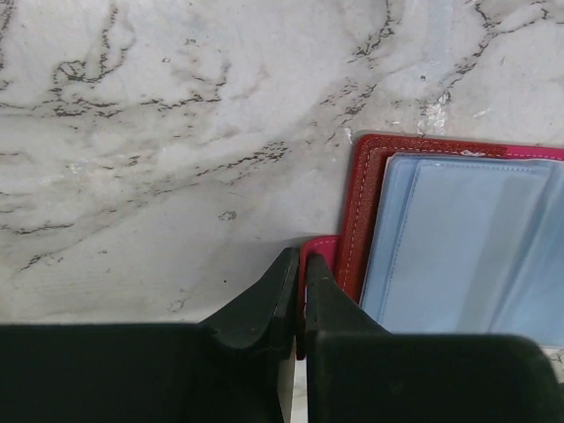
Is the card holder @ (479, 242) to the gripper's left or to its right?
right
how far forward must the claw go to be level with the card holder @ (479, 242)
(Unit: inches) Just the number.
0.4
